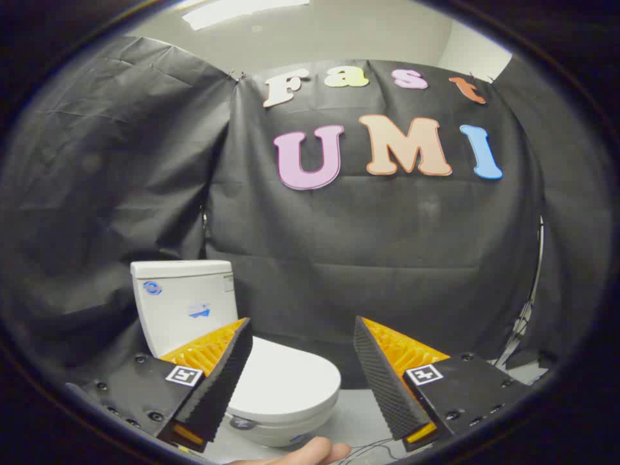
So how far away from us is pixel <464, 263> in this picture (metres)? roughly 0.595 metres
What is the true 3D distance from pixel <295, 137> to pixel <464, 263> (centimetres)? roughly 86.3 centimetres
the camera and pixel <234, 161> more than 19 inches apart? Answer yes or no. yes
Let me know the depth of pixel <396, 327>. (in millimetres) roughly 654 millimetres
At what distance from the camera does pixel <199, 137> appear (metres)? roughly 0.806 metres
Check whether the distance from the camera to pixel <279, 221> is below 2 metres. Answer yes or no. yes
